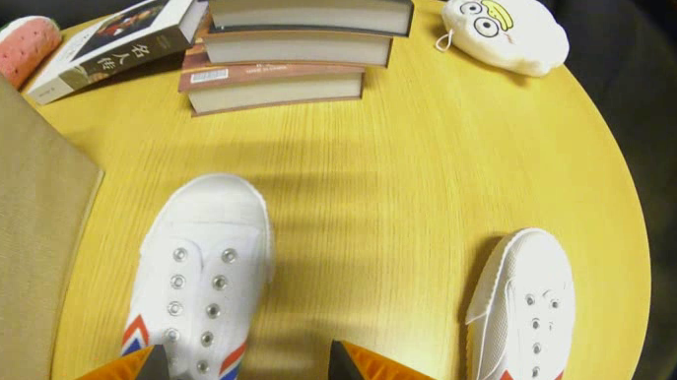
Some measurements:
<question>please estimate depth for the spot at pixel column 252, row 348
Report lengths in mm. Answer in a sentence.</question>
<answer>The distance between the camera and the spot at pixel column 252, row 348 comes out to 187 millimeters.</answer>
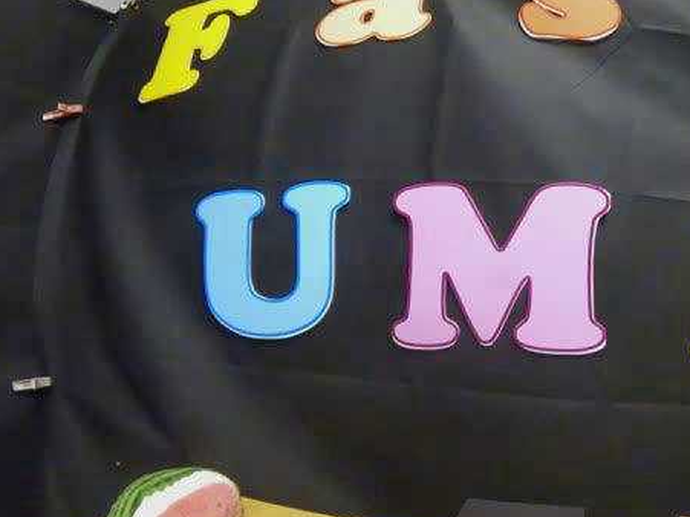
<question>please estimate depth for the spot at pixel column 335, row 344
Report lengths in mm. Answer in a sentence.</question>
<answer>The distance between the camera and the spot at pixel column 335, row 344 comes out to 901 millimeters.</answer>
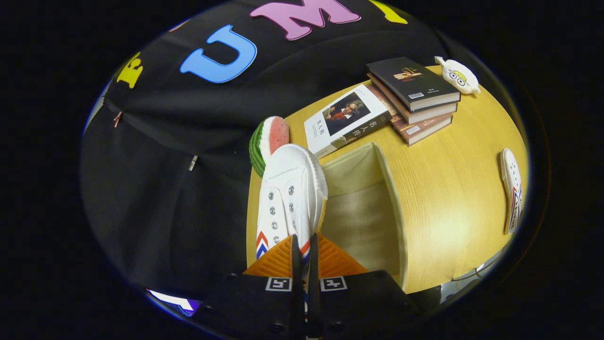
<question>please estimate depth for the spot at pixel column 382, row 82
Report lengths in mm. Answer in a sentence.</question>
<answer>The distance between the camera and the spot at pixel column 382, row 82 comes out to 347 millimeters.</answer>
